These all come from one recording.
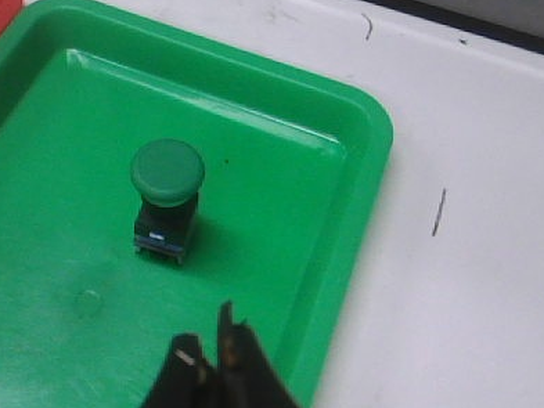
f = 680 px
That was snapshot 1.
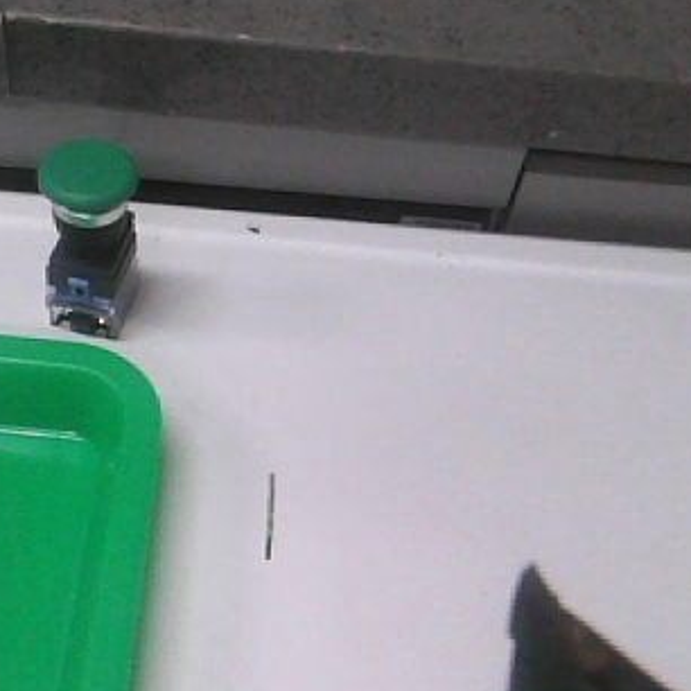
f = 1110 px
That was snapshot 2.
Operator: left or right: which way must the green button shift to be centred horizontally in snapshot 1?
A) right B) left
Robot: A)
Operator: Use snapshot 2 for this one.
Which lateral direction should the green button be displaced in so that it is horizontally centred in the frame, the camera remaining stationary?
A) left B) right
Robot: B)
